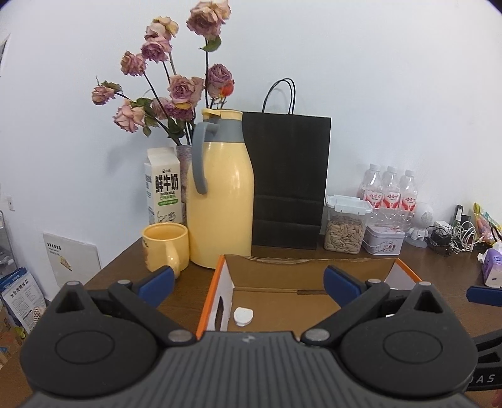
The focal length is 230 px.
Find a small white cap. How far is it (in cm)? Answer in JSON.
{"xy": [243, 315], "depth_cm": 32.2}
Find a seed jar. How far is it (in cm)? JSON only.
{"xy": [344, 228], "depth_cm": 54.2}
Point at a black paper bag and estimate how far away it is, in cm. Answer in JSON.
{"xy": [289, 178], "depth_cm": 55.1}
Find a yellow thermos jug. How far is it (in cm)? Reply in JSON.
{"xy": [219, 194], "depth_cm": 42.5}
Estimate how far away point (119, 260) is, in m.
0.462
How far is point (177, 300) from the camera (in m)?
0.361
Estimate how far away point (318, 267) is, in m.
0.384
